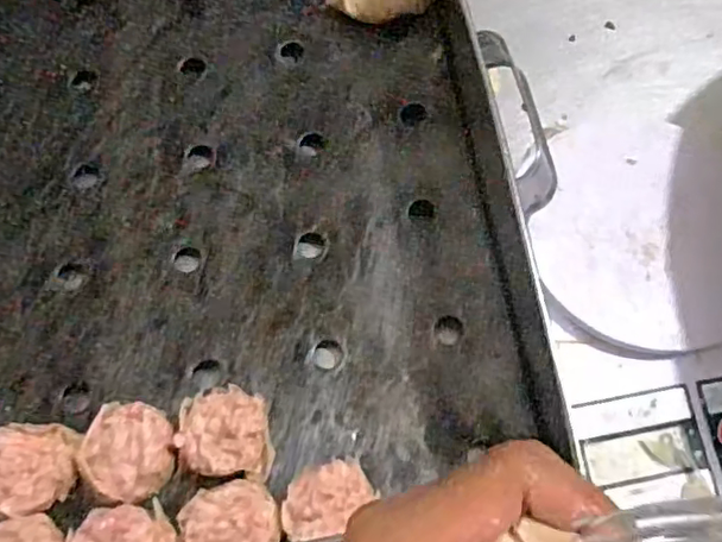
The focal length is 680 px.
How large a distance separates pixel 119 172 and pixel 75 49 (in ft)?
0.320

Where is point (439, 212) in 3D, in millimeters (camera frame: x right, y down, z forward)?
(46, -34, 383)

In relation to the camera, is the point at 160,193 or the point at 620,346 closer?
the point at 620,346

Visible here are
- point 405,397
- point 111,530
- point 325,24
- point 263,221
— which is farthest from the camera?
point 325,24

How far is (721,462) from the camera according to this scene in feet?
1.058

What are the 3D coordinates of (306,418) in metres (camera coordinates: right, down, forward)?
(-0.025, 0.072, 0.351)

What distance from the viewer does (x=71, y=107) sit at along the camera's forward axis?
435 mm

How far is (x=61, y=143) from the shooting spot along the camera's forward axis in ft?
1.393

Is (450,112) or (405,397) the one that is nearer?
(405,397)

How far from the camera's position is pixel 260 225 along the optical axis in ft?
1.304

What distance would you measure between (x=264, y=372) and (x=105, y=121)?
0.191 m

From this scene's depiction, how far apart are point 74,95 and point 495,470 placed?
0.370m

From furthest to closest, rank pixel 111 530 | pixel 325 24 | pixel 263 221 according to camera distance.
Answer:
pixel 325 24 → pixel 263 221 → pixel 111 530

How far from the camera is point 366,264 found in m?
0.381

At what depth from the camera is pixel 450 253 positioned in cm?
37.4

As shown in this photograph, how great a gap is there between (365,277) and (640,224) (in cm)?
15.1

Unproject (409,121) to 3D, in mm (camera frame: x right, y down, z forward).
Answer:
(30, -91, 407)

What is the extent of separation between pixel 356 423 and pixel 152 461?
9.4 cm

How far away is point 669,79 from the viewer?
0.424 m

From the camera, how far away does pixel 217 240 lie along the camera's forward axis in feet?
1.298

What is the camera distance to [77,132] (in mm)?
427

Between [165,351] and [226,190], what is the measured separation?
9.8cm

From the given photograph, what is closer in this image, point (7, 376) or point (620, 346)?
point (620, 346)
